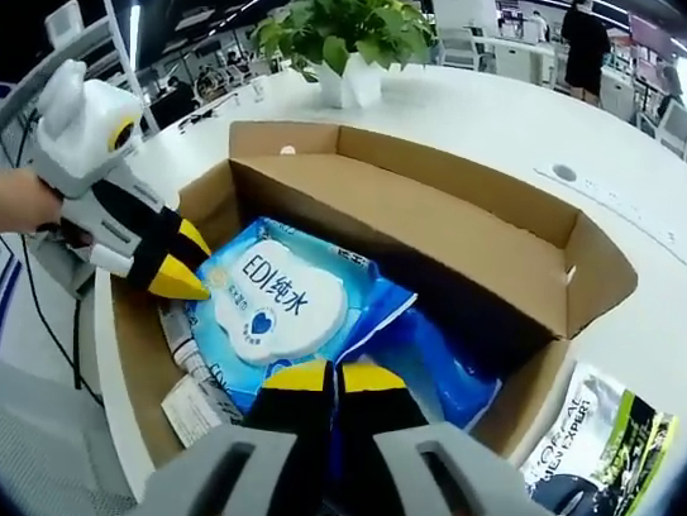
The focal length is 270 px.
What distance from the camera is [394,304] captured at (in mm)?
119

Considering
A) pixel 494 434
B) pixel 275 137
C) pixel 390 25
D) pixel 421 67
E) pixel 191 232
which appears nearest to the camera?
pixel 494 434

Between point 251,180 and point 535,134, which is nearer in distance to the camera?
point 251,180

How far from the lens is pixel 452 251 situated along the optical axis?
12.3cm

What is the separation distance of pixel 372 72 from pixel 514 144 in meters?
0.343

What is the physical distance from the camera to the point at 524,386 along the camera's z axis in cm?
7.6

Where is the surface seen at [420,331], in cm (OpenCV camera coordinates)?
(3.7, 3.5, 12.0)

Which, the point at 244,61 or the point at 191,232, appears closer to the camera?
the point at 191,232

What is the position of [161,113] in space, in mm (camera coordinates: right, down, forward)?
(-1726, -1360, 1813)

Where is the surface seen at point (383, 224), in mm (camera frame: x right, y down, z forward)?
(21, -17, 136)

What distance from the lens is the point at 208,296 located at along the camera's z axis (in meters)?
0.186

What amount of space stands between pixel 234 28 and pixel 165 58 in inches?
70.96

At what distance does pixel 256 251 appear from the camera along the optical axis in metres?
0.201

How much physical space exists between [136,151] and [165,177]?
874 millimetres

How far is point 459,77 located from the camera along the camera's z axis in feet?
2.048

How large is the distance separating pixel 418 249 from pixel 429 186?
0.165m

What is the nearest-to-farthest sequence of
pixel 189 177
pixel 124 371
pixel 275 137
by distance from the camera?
pixel 124 371
pixel 275 137
pixel 189 177

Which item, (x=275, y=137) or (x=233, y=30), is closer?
(x=275, y=137)

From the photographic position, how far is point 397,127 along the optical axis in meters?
0.412

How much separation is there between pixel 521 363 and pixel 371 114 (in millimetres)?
510

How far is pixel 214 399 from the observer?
118 mm

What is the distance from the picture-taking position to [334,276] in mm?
156

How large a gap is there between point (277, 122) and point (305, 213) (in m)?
0.154
